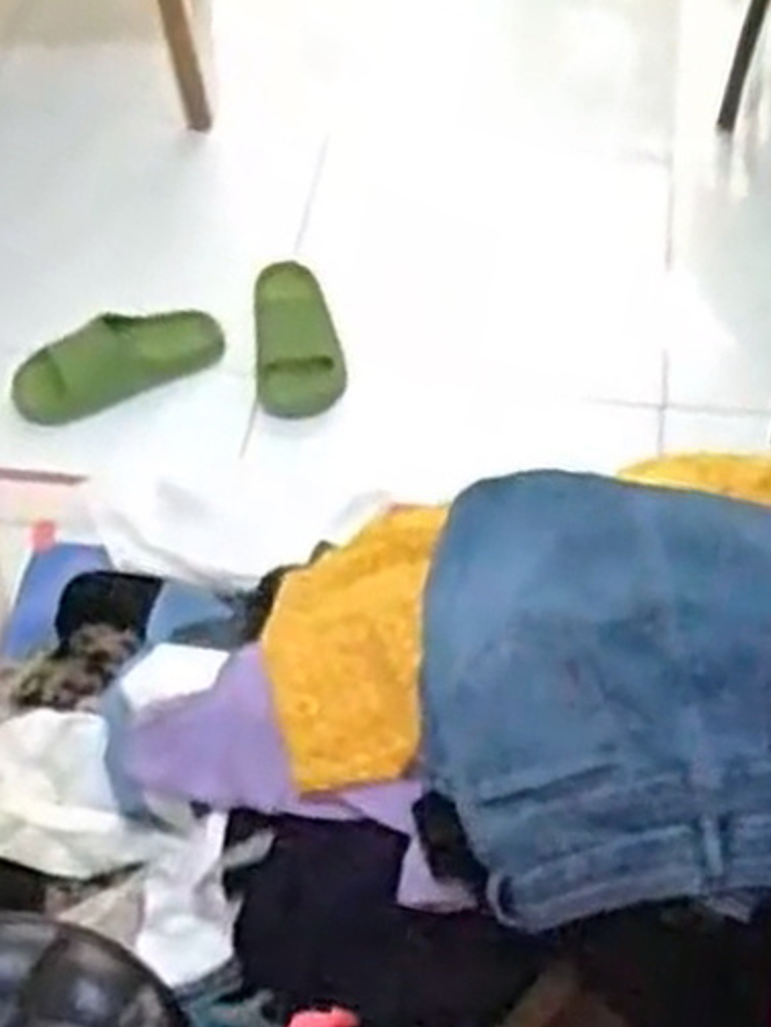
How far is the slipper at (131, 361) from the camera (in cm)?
185.4
